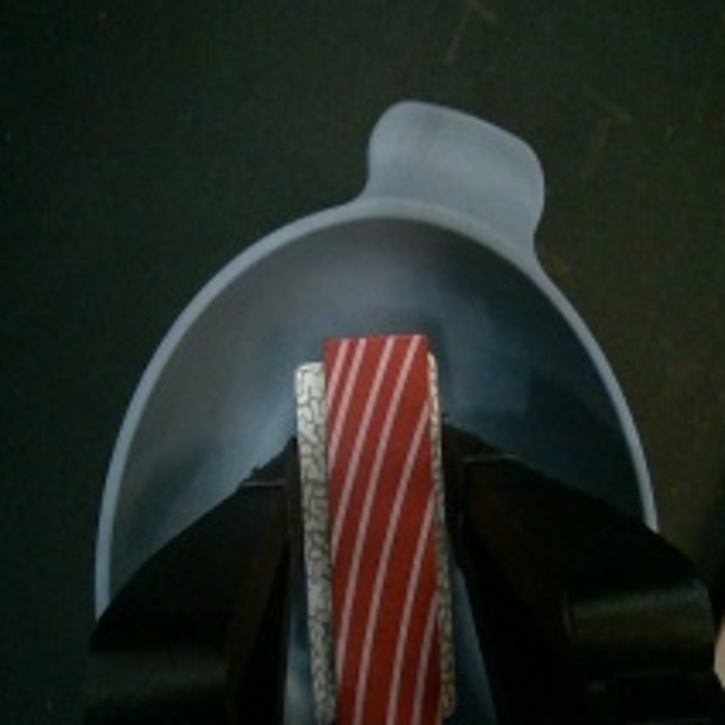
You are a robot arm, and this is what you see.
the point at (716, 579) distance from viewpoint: 0.16 metres
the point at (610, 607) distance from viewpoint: 0.07 metres
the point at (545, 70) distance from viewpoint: 0.16 metres
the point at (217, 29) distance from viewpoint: 0.16 metres
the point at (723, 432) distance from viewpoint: 0.16 metres
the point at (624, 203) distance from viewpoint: 0.16 metres
